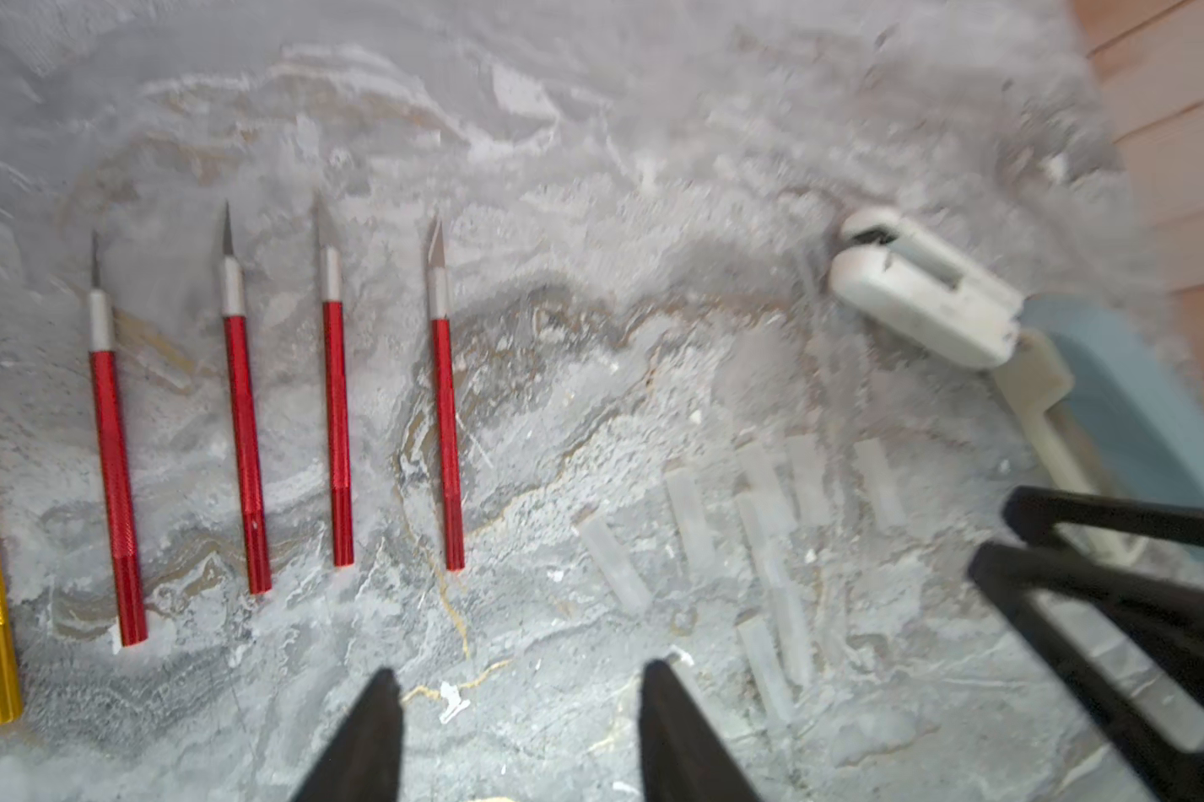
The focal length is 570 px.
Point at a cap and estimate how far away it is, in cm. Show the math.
Position in the image: (688, 514)
Opposite edges: (675, 468), (708, 577)
Apparent size = √((708 - 675)² + (577 - 468)²) = 114 px
Actual size ≈ 4.8 cm
Depth = focal length × actual size / apparent size = 570 × 4.8 / 114 = 24.0 cm
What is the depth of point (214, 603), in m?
0.201
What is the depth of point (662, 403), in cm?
26.0
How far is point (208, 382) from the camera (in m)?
0.209
